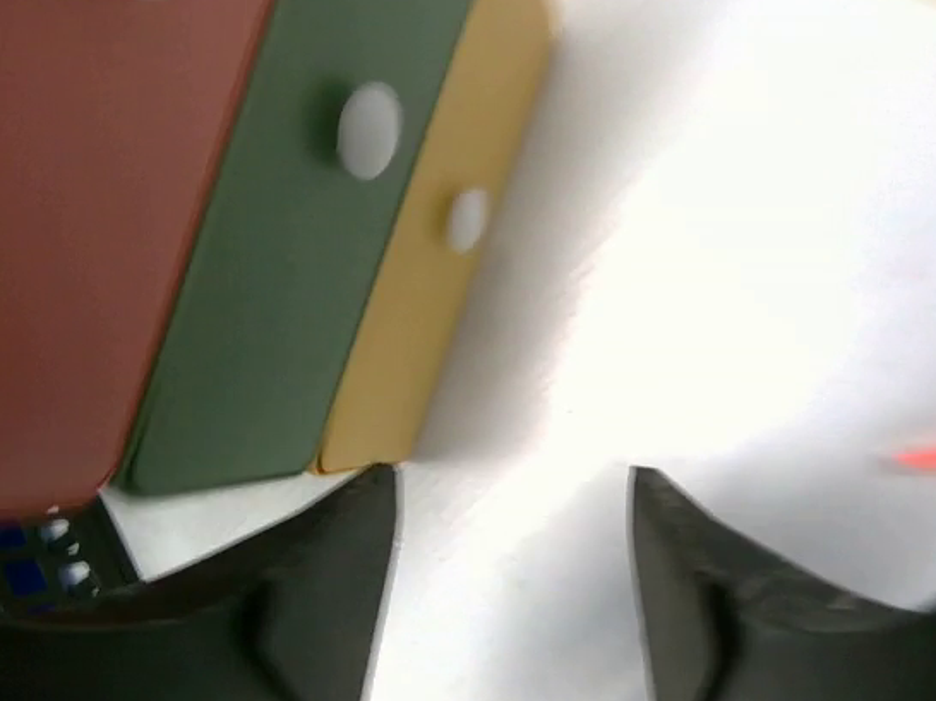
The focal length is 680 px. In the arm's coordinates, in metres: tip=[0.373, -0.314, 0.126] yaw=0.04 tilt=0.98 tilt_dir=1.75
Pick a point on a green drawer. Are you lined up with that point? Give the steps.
Green drawer: pixel (295, 232)
Going straight down, the gripper lands at: (583, 472)
Gap right in the picture ≈ -0.050 m
Gap up in the picture ≈ 0.057 m
Picture right, in the arm's axes = (cos(yaw), sin(yaw)) = (cos(0.04), sin(0.04)) = (0.999, 0.040)
Picture up, in the arm's axes = (-sin(yaw), cos(yaw)) = (-0.040, 0.999)
Move = gap right × picture right + gap up × picture up = -0.050 × (0.999, 0.040) + 0.057 × (-0.040, 0.999) = (-0.052, 0.055) m
Goal = tip + move = (0.373, -0.314) + (-0.052, 0.055) = (0.321, -0.259) m
Distance to move = √((-0.052)² + 0.055²) = 0.076 m
Lined up (within 0.02 m)? 0.076 ≥ 0.02, so no
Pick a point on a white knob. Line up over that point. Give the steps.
White knob: pixel (371, 120)
Going straight down, the gripper lands at: (583, 472)
Gap right in the picture ≈ -0.034 m
Gap up in the picture ≈ 0.084 m
Picture right, in the arm's axes = (cos(yaw), sin(yaw)) = (cos(0.04), sin(0.04)) = (0.999, 0.040)
Picture up, in the arm's axes = (-sin(yaw), cos(yaw)) = (-0.040, 0.999)
Move = gap right × picture right + gap up × picture up = -0.034 × (0.999, 0.040) + 0.084 × (-0.040, 0.999) = (-0.037, 0.083) m
Goal = tip + move = (0.373, -0.314) + (-0.037, 0.083) = (0.336, -0.231) m
Distance to move = √((-0.037)² + 0.083²) = 0.091 m
Lined up before the move (within 0.02 m)? 0.091 ≥ 0.02, so no
